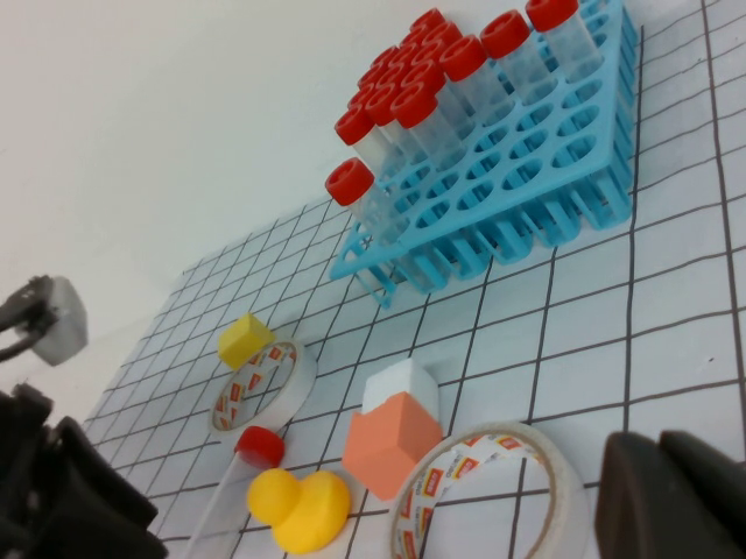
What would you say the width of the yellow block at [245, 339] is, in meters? Maybe 0.05 m.
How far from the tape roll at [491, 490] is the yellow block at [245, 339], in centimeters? I'd say 29 cm.
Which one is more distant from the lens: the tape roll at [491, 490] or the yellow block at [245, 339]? It's the yellow block.
